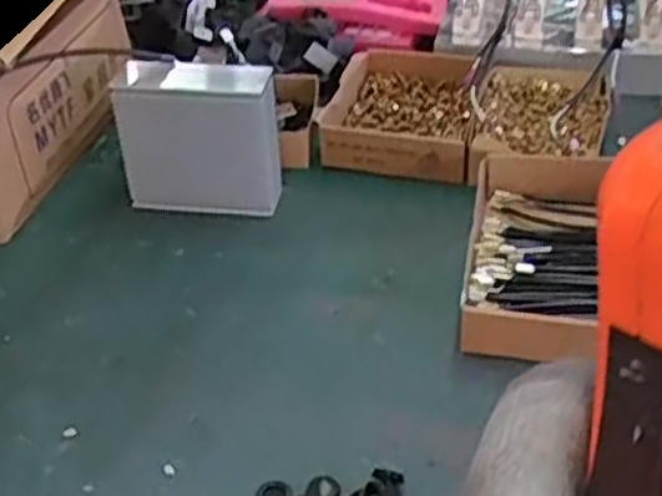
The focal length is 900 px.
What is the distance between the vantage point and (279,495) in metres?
0.683

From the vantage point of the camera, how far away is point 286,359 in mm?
793

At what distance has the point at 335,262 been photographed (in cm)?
90.0

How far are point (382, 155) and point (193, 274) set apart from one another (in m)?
0.262

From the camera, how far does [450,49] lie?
1154mm

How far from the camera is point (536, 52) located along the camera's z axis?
45.53 inches

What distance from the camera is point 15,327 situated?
85.8 cm

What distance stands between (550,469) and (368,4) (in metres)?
1.211

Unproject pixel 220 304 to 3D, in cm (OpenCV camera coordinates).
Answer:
(-10.4, 5.3, 85.9)

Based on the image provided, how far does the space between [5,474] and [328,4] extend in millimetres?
776

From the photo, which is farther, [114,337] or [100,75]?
[100,75]

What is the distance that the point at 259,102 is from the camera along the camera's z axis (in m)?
0.905

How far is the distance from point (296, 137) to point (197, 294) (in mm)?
249

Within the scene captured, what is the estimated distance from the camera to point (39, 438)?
2.444 ft

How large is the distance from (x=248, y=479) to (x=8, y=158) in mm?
437

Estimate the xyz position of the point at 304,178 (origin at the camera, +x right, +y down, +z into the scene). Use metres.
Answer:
(-0.030, -0.079, 1.037)

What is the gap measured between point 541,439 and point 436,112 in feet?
3.292

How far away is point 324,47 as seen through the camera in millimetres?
1157

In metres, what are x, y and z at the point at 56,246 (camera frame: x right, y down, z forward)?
(-0.286, -0.002, 0.959)

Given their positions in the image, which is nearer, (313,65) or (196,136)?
(196,136)

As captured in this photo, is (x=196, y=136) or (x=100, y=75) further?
(x=100, y=75)

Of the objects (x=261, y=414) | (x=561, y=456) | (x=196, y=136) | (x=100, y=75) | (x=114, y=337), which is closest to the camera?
(x=561, y=456)

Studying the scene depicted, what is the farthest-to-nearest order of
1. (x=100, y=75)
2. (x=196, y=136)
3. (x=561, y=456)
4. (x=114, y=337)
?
(x=100, y=75), (x=196, y=136), (x=114, y=337), (x=561, y=456)
